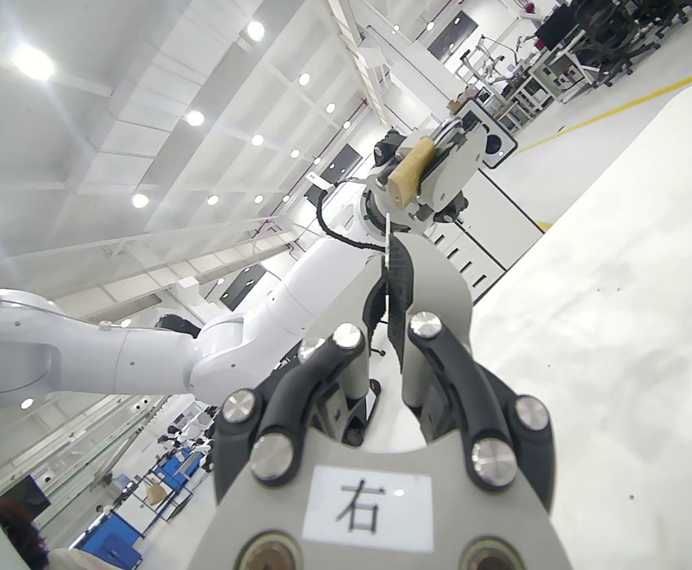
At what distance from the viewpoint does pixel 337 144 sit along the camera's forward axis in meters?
5.797

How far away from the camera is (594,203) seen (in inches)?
15.37

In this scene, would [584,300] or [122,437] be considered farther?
[122,437]

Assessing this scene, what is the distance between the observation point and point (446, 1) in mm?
4903

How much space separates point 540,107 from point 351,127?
358.6 centimetres

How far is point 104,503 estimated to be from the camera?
4889 millimetres

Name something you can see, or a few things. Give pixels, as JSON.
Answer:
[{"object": "key", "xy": [387, 244]}]

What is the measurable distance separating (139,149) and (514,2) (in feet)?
22.600

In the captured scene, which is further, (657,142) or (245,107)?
(245,107)

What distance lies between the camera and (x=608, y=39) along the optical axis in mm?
2789

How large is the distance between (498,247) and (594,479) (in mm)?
2171

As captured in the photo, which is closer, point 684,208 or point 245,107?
point 684,208

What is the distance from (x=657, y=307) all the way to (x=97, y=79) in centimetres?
384.1

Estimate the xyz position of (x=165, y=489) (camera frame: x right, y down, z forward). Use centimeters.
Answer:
(-287.6, 328.4, 505.8)

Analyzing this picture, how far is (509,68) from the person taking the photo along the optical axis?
192.62 inches

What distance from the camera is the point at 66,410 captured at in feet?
15.657

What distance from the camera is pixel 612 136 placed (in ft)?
6.943

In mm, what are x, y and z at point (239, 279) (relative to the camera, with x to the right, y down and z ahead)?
(-2130, -146, 6364)
